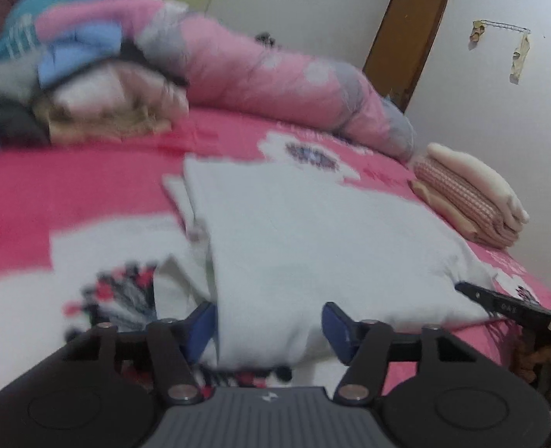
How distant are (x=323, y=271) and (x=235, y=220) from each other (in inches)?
3.27

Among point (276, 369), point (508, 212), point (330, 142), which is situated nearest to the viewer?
point (276, 369)

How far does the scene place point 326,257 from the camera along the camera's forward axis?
0.23 metres

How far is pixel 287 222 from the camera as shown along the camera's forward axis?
0.880 ft

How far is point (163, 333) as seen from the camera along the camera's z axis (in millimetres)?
85

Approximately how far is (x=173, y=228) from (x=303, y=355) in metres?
0.14

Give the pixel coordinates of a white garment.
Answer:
(324, 238)

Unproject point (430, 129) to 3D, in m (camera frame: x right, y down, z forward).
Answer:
(1.125, -0.696, 1.807)

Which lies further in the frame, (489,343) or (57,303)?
(489,343)

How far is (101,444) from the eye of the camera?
0.03 m

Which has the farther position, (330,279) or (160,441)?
(330,279)

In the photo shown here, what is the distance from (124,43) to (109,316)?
595mm

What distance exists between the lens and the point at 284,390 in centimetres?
5.9

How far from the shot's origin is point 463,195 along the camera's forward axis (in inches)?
23.06

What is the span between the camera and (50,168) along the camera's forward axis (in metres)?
0.24

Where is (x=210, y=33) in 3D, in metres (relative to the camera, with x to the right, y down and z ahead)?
(-0.156, -0.474, 0.590)

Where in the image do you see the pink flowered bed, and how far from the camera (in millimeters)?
(52, 191), 208 millimeters

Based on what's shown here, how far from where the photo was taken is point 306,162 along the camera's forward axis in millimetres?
578

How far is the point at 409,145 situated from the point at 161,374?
1.24m
